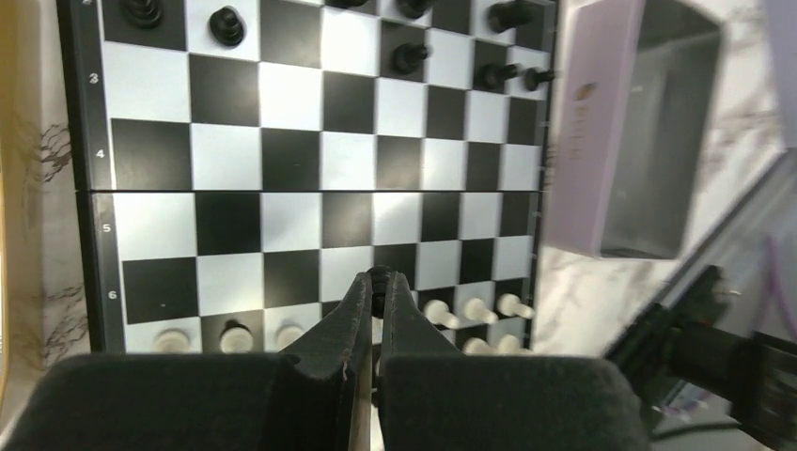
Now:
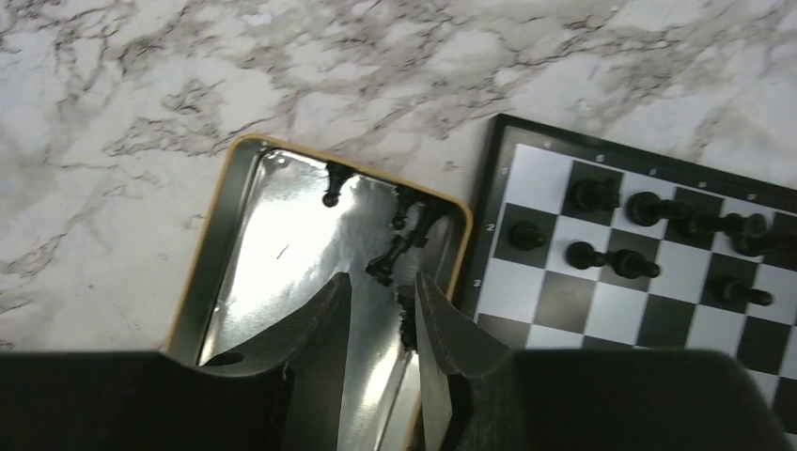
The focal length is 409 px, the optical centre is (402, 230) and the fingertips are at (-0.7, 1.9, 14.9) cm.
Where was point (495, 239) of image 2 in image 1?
[100, 15]
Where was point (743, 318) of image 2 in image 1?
[425, 89]
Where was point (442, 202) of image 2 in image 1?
out of view
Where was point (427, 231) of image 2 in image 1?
out of view
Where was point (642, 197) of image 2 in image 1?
out of view
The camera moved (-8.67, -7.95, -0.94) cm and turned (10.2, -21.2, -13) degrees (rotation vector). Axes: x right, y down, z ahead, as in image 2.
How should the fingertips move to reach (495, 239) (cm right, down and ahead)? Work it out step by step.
In image 1: (100, 15)
Lens distortion: small
With the camera's turn undone = (100, 15) rotated by (-10.2, 21.2, 13) degrees = (337, 91)
Shift in x = 337 − 495 = -158 px
Pixels from centre = 337 − 402 = -65 px
Depth = (focal length × move right − pixels from centre × move ahead) ÷ shift = (409 × (-8.67) − (-65) × (-0.94)) ÷ (-158) = (-3546.03 − 61.1) ÷ (-158) = -3607.13 ÷ (-158) = 22.8 cm
Right of the camera = (x − centre x) × depth ÷ focal length = (495 − 402) × 22.8 ÷ 409 = 5.2 cm
Down from the camera = (y − centre y) × depth ÷ focal length = (239 − 230) × 22.8 ÷ 409 = 0.5 cm
Offset = (right, down, depth) − fingertips = (5.2, 0.5, 22.8) − (-0.7, 1.9, 14.9) = (5.9, -1.4, 7.9) cm
Between the fingers? no
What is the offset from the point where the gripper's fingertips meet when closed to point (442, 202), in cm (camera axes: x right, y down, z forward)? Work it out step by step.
In image 1: out of view, so can't triangulate
Depth by eye ≈ 21.7 cm
Right of the camera = (x − centre x) × depth ÷ focal length = (442 − 402) × 21.7 ÷ 409 = 2.1 cm
Down from the camera = (y − centre y) × depth ÷ focal length = (202 − 230) × 21.7 ÷ 409 = -1.5 cm
Offset = (right, down, depth) − fingertips = (2.1, -1.5, 21.7) − (-0.7, 1.9, 14.9) = (2.8, -3.4, 6.8) cm
Between the fingers? no
